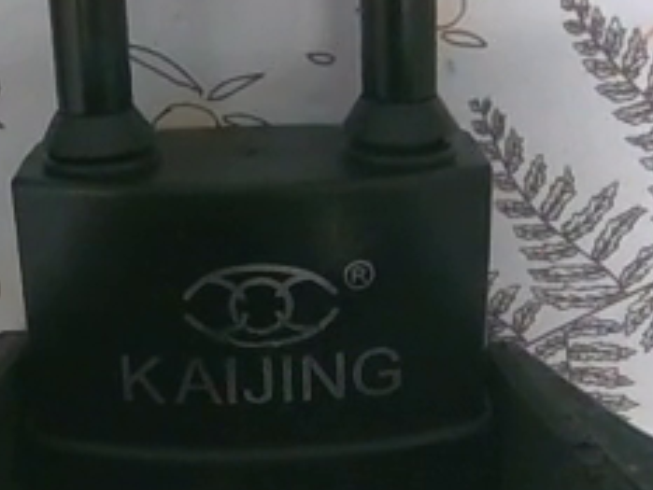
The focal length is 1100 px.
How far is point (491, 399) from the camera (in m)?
0.136
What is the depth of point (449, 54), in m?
0.134
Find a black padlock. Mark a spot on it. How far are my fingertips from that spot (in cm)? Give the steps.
Where the fingertips would meet: pixel (259, 364), depth ≈ 14.9 cm
Black padlock: pixel (256, 298), depth ≈ 11.7 cm
Ahead = object depth - fingertip depth = 11.7 - 14.9 = -3.2 cm
Right of the fingertips ≈ 0.0 cm
Down from the fingertips ≈ -1.1 cm
Distance = sqrt(ahead^2 + right^2 + down^2) = sqrt((-3.2)^2 + 0.0^2 + (-1.1)^2) = 3.4 cm
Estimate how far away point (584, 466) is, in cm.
10.2
